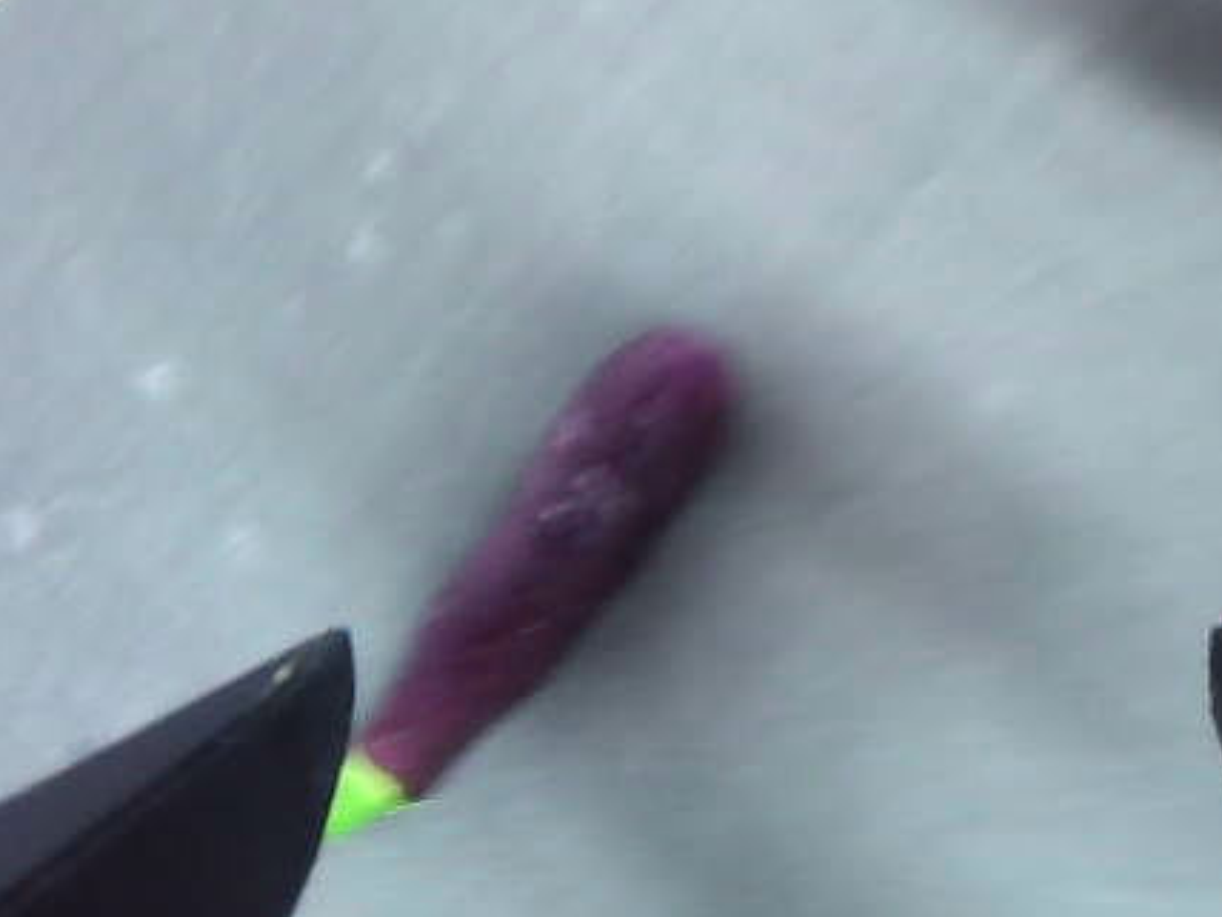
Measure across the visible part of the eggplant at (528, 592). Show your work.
Real size ~ 3.6 cm
Edge pixels: (472, 551), (581, 630)
Size in pixels = sqrt((581 - 472)**2 + (630 - 551)**2) = 135 px
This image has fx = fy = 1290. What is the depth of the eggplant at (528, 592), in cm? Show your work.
Distance from the camera = focal length * real size / size in pixels = 1290 * 3.6 / 135 = 34.4 cm
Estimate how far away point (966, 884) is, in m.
0.322
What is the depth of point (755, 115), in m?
0.417
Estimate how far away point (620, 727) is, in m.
0.359
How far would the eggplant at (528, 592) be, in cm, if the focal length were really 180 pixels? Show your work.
Distance from the camera = focal length * real size / size in pixels = 180 * 3.6 / 135 = 4.8 cm
